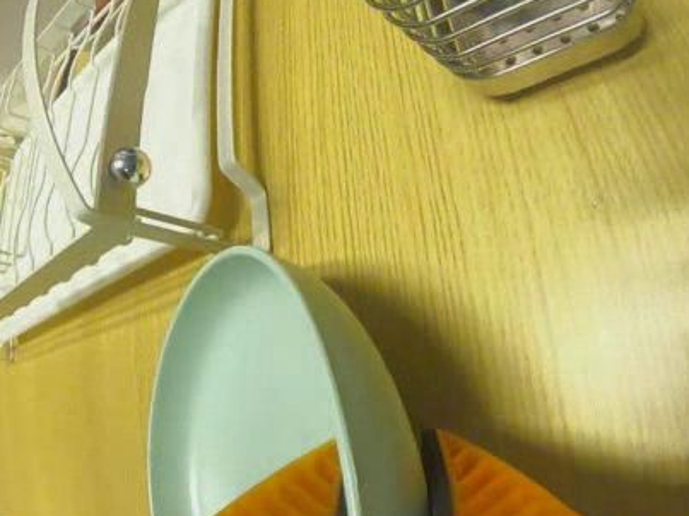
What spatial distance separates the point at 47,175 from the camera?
1.454 feet

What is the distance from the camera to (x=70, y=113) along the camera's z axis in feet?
1.433

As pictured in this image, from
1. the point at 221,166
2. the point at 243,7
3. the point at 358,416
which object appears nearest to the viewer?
the point at 358,416

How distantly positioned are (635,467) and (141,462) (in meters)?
0.263

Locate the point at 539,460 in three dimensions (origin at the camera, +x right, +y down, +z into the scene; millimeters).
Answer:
(55, 70, 148)

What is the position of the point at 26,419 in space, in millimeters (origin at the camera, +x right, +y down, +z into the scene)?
(-284, 167, 421)

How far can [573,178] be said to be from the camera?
0.164 m

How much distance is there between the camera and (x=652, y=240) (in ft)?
0.469

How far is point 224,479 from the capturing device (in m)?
0.225

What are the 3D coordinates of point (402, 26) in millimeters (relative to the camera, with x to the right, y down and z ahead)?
(17, -82, 158)

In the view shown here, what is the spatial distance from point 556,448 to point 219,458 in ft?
0.486

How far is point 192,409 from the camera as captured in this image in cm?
24.2

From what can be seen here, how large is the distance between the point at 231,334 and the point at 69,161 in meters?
0.290

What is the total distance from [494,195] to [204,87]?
0.181 m

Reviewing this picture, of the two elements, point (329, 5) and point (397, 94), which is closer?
point (397, 94)

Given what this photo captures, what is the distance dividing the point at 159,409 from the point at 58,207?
0.251 meters

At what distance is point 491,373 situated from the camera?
0.166m

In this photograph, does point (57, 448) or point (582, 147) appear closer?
point (582, 147)

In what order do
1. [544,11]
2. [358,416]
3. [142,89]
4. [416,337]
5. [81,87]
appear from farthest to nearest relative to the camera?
[81,87], [142,89], [416,337], [544,11], [358,416]

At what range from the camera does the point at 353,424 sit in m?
0.110

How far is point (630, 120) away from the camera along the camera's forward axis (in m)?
0.155

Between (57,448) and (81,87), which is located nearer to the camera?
(57,448)

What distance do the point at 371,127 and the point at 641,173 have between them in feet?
0.375
